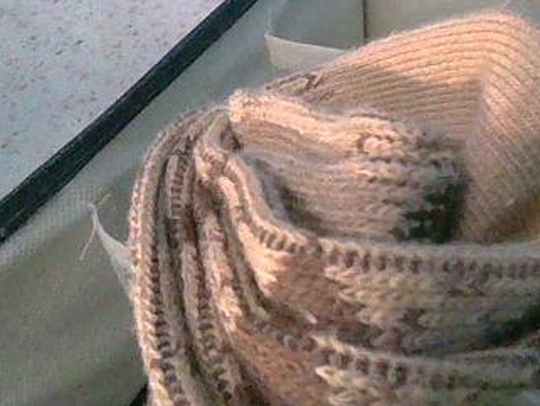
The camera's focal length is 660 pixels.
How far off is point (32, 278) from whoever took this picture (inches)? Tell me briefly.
6.3 inches from the camera.
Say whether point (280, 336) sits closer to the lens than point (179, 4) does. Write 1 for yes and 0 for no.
1
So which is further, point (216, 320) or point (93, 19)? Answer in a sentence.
I'd go with point (93, 19).
